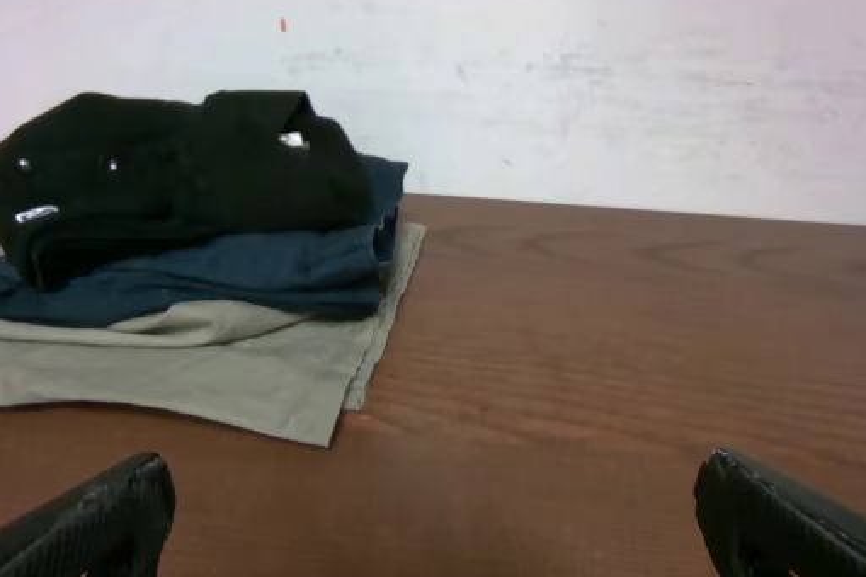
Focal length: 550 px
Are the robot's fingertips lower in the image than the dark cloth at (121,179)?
Yes.

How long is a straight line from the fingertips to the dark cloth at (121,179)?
The separation between the fingertips and the dark cloth at (121,179) measures 0.334 m.

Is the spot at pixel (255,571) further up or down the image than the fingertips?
The spot at pixel (255,571) is further down in the image.

